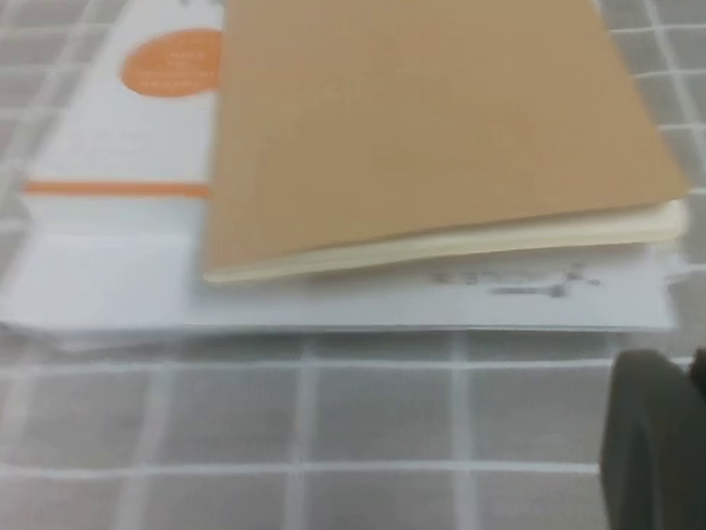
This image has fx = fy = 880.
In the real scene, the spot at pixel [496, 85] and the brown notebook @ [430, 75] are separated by 2.4 centimeters, point to point.
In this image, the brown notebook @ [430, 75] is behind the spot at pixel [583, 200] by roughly 5.2 centimeters.
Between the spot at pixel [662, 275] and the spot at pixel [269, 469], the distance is 12.9 centimeters.
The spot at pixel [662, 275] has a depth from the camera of 26.4 centimeters.
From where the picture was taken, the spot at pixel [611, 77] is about 28.3 centimeters away.
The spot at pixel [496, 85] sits 29.1 centimeters from the camera.
